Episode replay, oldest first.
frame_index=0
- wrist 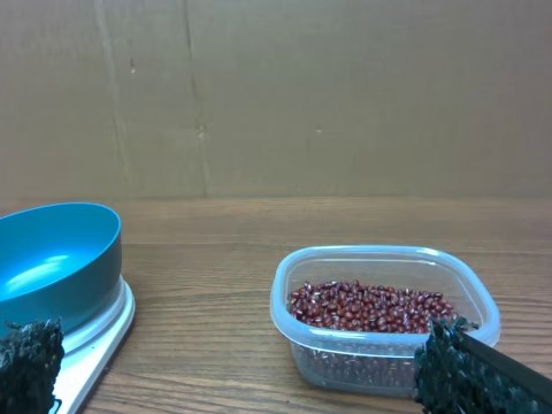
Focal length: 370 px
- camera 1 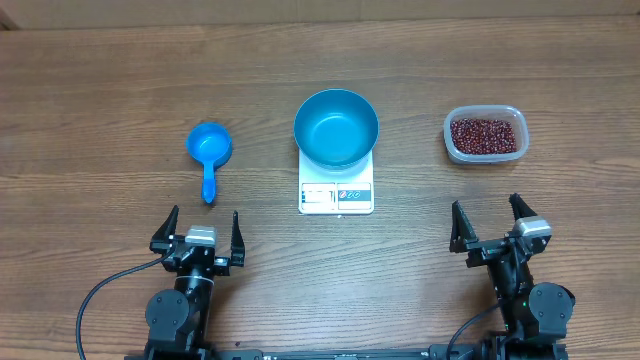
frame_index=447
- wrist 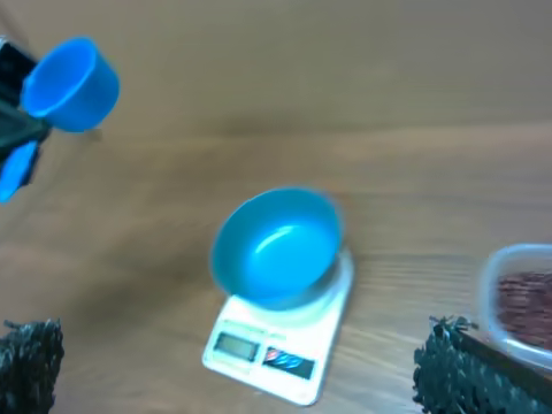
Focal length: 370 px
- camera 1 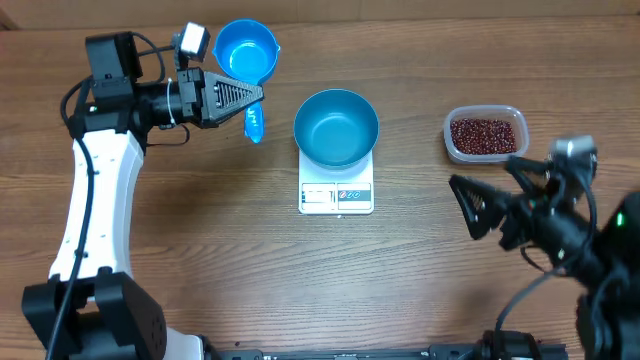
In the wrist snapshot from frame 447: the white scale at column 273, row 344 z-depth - 462 millimeters
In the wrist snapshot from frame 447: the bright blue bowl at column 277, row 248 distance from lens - 533 millimeters
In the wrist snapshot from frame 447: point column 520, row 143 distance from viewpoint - 570 millimeters
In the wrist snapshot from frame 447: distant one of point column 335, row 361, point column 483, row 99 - point column 483, row 99
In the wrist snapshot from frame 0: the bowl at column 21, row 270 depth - 371 millimeters
